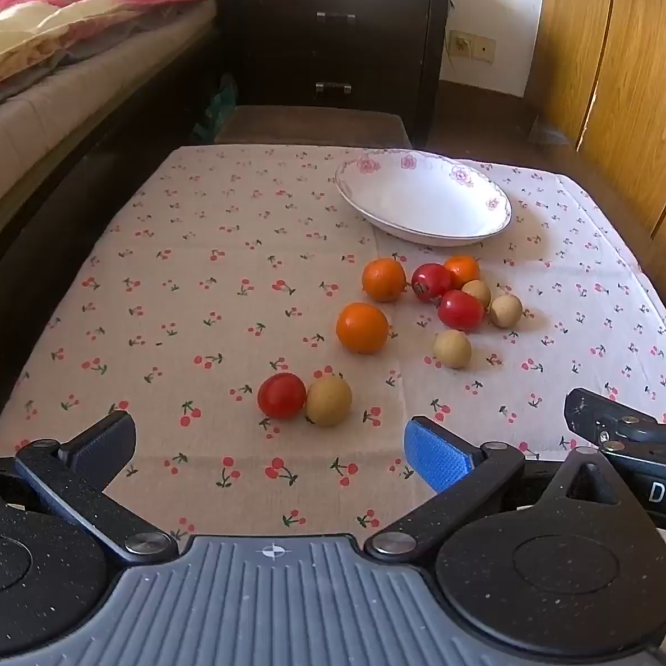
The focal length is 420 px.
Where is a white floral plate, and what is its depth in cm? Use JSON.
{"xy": [421, 197], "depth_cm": 43.0}
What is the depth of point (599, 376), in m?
0.265
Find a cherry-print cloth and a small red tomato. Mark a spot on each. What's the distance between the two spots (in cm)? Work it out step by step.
Cherry-print cloth: at (219, 281), depth ≈ 34.3 cm
Small red tomato: at (281, 394), depth ≈ 24.6 cm
Gap across the image ≈ 9.1 cm
Depth gap = 34.3 - 24.6 = 9.7 cm
Straight-line distance = √(gap across the image² + depth gap²) = √(9.1² + 9.7²) = 13.3 cm
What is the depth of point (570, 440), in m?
0.232
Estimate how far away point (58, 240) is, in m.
0.353
